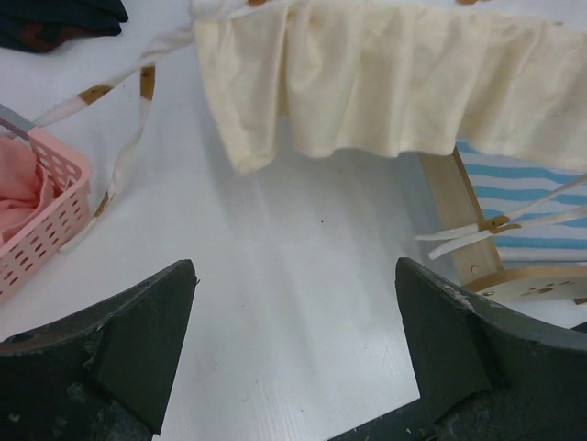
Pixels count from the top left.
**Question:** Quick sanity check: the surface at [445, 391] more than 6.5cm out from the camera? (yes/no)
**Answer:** Yes

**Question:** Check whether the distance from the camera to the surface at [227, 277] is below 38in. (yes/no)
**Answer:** Yes

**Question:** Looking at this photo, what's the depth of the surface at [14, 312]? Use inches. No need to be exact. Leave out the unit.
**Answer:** 12

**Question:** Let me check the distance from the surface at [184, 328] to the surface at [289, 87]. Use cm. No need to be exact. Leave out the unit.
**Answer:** 17

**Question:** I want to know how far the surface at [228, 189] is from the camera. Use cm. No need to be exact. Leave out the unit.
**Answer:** 43

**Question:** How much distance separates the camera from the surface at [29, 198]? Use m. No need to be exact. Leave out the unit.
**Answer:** 0.30

